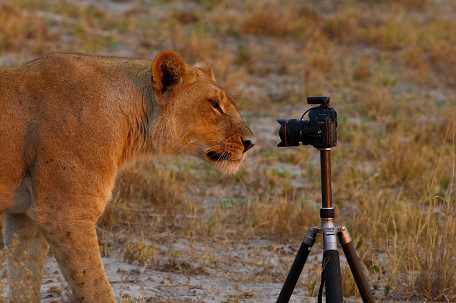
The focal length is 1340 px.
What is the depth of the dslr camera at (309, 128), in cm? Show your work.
Edges: (276, 120), (337, 120)
True size: about 30.1 cm
Size in pixels = 337 - 276 = 61 px
Distance from the camera = focal length * true size / size in pixels = 1340 * 30.1 / 61 = 661.2 cm
